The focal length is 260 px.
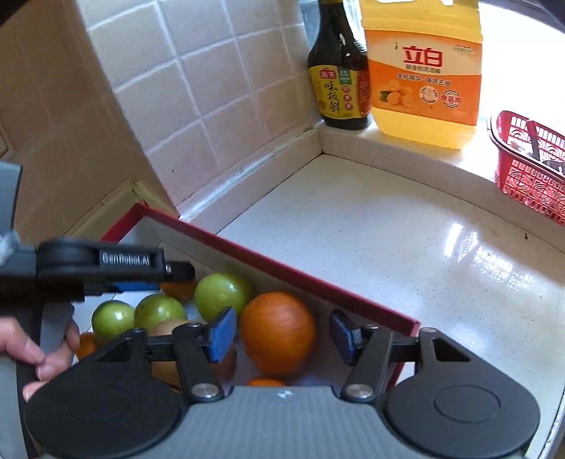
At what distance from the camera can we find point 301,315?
14.1cm

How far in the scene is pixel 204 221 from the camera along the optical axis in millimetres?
300

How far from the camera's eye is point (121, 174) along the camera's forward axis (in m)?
0.370

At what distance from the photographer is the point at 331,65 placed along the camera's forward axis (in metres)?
0.269

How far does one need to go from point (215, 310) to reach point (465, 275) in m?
0.225

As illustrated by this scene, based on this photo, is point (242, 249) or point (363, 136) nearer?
point (242, 249)

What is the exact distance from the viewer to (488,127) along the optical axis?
187mm

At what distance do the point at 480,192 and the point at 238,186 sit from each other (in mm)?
295

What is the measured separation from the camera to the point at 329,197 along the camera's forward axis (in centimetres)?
32.1

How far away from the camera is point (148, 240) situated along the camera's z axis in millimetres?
291

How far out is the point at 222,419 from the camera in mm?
46

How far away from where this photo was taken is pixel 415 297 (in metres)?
0.210

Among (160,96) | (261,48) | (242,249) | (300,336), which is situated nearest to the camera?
(300,336)

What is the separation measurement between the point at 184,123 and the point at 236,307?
0.628ft

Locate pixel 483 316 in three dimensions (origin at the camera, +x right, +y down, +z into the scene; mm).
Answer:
(175, 58, 177)

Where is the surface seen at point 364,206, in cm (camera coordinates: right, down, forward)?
(9.5, -5.2, 29.8)

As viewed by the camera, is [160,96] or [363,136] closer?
[160,96]

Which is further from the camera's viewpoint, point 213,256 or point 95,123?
point 95,123

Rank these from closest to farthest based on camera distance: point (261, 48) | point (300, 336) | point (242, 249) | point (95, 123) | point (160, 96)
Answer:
1. point (300, 336)
2. point (242, 249)
3. point (160, 96)
4. point (261, 48)
5. point (95, 123)

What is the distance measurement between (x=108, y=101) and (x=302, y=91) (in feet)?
0.824

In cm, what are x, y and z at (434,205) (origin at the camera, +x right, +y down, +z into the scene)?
(17.8, -5.3, 27.3)

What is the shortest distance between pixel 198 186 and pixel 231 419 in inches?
10.86

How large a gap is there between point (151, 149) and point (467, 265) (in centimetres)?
33.2
